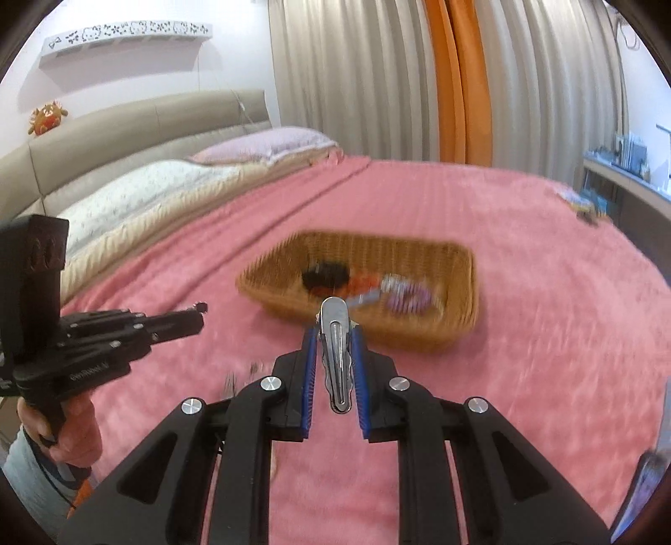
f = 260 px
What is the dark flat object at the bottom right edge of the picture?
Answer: A phone
between the point at (135, 398) and the silver hair clip at (334, 348) which is further from camera
Answer: point at (135, 398)
Distance, the silver hair clip at (334, 348) to the point at (135, 398)? Answer in m. Just the number.
Answer: 0.29
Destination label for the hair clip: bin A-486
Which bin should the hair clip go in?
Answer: The hair clip should go in bin A-486.
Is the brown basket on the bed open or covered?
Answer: The basket is open at the top.
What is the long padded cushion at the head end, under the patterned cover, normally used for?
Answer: Resting your head on
